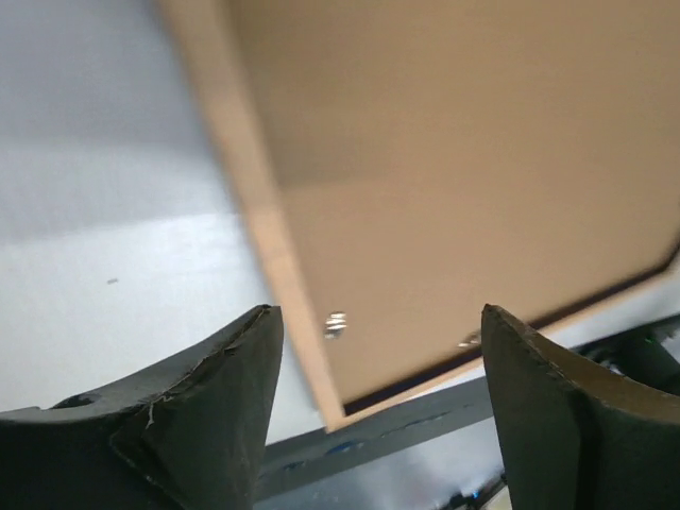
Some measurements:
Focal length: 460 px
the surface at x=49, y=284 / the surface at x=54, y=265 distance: 1 cm
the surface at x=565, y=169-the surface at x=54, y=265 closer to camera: the surface at x=54, y=265
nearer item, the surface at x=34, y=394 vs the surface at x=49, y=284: the surface at x=49, y=284
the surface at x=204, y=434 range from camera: 9 cm
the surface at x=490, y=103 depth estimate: 20 cm
